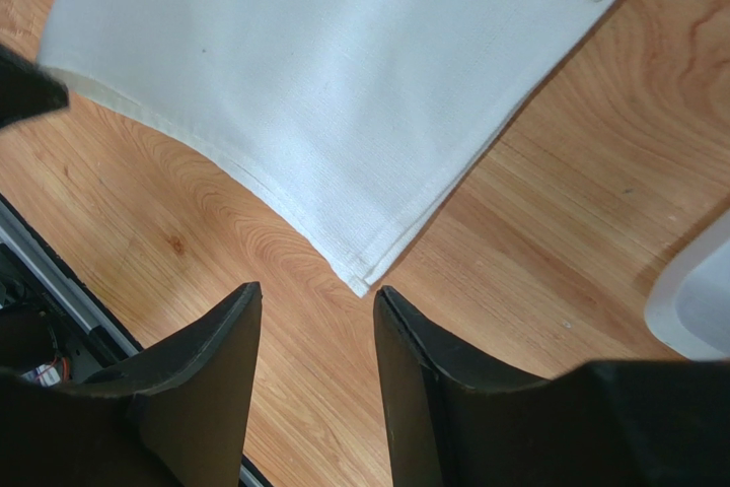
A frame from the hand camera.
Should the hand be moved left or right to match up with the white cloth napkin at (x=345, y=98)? Right!
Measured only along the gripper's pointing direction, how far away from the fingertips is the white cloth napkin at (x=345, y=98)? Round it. 0.12 m.
